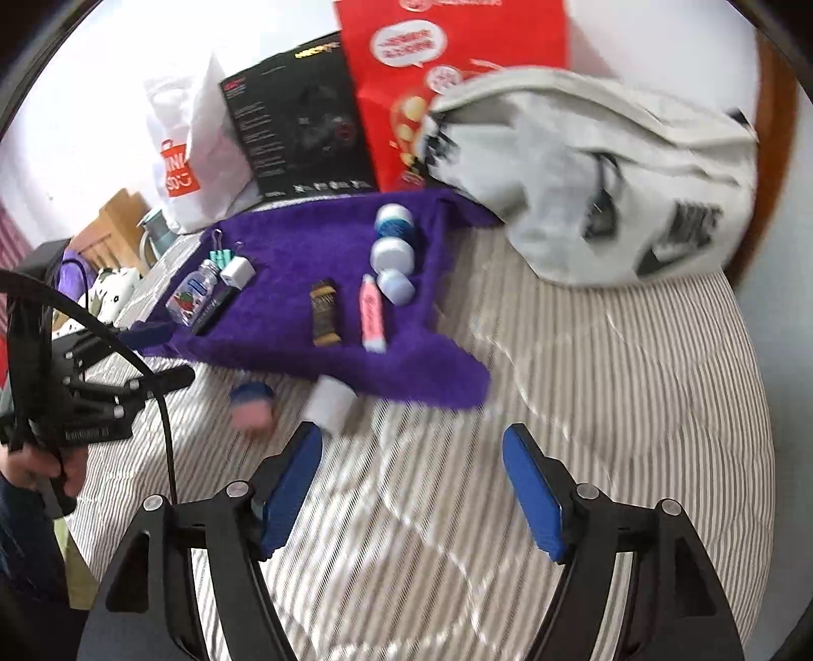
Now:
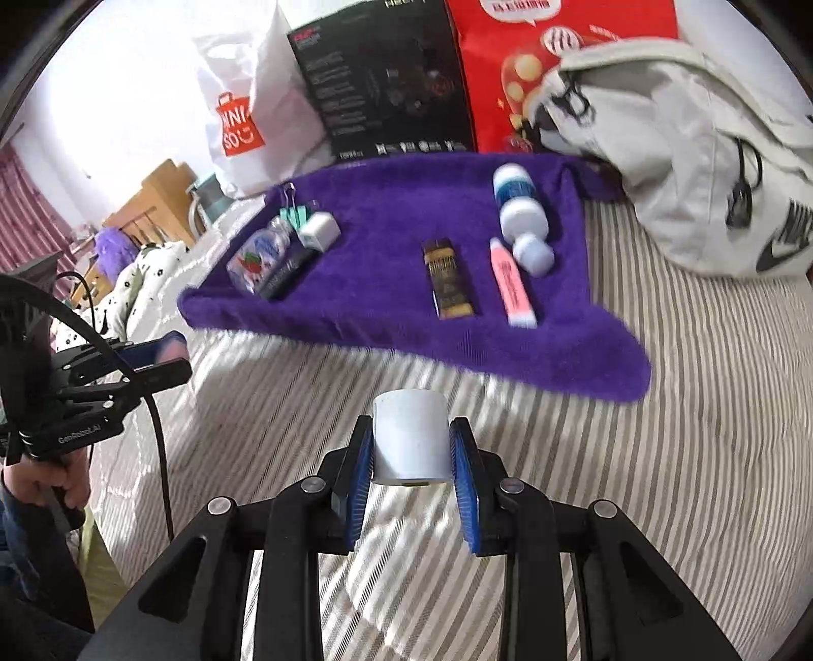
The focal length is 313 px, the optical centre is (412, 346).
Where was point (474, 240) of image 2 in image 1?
[355, 276]
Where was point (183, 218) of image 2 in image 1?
[136, 247]
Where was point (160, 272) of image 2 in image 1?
[116, 299]
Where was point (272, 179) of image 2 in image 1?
[208, 218]
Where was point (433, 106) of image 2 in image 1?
[339, 149]
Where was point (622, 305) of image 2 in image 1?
[478, 324]
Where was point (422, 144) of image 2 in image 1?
[332, 183]
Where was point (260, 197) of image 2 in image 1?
[199, 235]
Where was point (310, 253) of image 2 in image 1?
[230, 291]
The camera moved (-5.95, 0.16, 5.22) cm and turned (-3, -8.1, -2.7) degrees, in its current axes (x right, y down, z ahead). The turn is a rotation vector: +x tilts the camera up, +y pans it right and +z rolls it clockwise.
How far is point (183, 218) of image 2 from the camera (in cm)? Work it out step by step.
Match in image 1: (136, 247)
Lens distortion: too large to triangulate
Depth ≈ 70.1 cm
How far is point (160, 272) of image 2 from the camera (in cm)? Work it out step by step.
Match in image 1: (116, 299)
Lens distortion: too large to triangulate
Depth ≈ 82.6 cm
